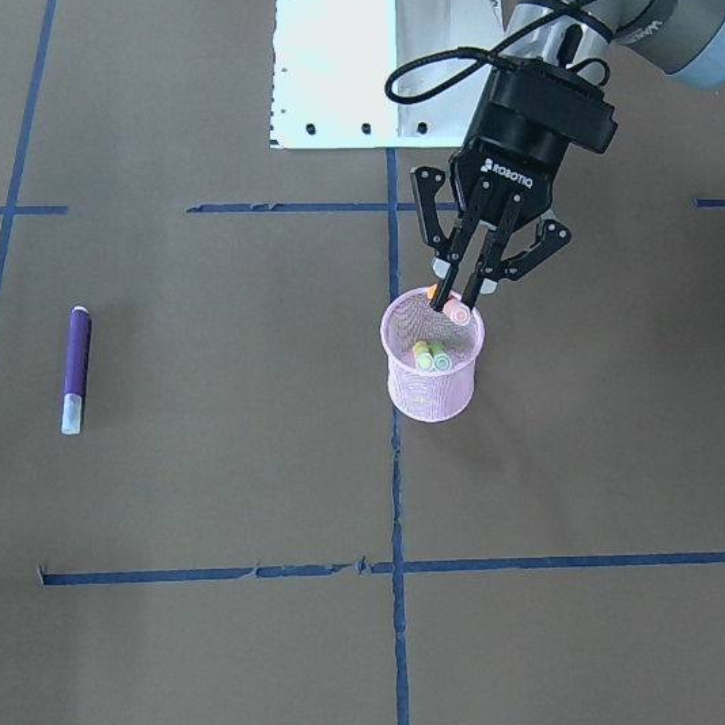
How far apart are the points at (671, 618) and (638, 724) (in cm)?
9.7
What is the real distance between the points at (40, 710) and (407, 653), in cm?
30.6
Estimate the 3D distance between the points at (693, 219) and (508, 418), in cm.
32.0
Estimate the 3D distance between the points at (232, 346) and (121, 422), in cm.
12.8
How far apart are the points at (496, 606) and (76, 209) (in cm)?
59.8
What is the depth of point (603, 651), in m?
0.811
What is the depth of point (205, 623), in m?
0.808
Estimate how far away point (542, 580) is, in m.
0.834
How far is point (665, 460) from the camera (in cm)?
88.7
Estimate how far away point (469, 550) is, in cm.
84.2
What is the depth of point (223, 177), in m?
1.006
